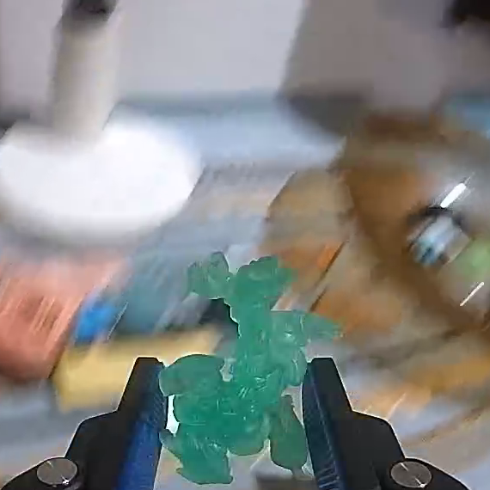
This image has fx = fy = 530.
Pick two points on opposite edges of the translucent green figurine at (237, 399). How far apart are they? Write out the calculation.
Real size ≈ 5.7 cm
Opposite edges: (217, 483), (273, 257)
Size in the image = √((273 − 217)² + (483 − 257)²) = 233 px
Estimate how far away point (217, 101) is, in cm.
50.5
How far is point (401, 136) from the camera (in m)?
0.43
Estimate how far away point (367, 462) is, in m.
0.09
